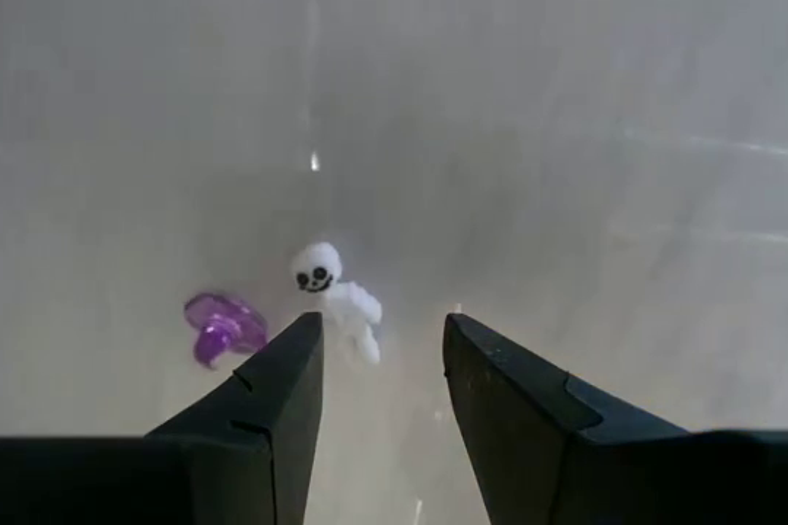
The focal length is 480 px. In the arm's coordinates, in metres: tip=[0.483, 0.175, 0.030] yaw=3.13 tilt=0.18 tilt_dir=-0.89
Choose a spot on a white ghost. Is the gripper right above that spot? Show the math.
White ghost: at (340, 298)
Spot straight below the gripper: (399, 310)
Gap right in the image ≈ -0.016 m
Gap up in the image ≈ 0.003 m
Image right, in the arm's axes = (cos(yaw), sin(yaw)) = (cos(3.13), sin(3.13)) = (-1.000, 0.012)
Image up, in the arm's axes = (-sin(yaw), cos(yaw)) = (-0.012, -1.000)
Move = gap right × image right + gap up × image up = -0.016 × (-1.000, 0.012) + 0.003 × (-0.012, -1.000) = (0.016, -0.003) m
Goal = tip + move = (0.483, 0.175) + (0.016, -0.003) = (0.499, 0.172) m
Length of the move = √(0.016² + (-0.003)²) = 0.016 m
Lined up (within 0.02 m)? 0.016 < 0.02, so yes
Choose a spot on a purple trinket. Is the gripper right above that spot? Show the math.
Purple trinket: at (221, 328)
Spot straight below the gripper: (399, 310)
Gap right in the image ≈ -0.049 m
Gap up in the image ≈ -0.006 m
Image right, in the arm's axes = (cos(yaw), sin(yaw)) = (cos(3.13), sin(3.13)) = (-1.000, 0.012)
Image up, in the arm's axes = (-sin(yaw), cos(yaw)) = (-0.012, -1.000)
Move = gap right × image right + gap up × image up = -0.049 × (-1.000, 0.012) + (-0.006) × (-0.012, -1.000) = (0.049, 0.005) m
Goal = tip + move = (0.483, 0.175) + (0.049, 0.005) = (0.532, 0.180) m
Length of the move = √(0.049² + 0.005²) = 0.049 m
Lined up (within 0.02 m)? 0.049 ≥ 0.02, so no
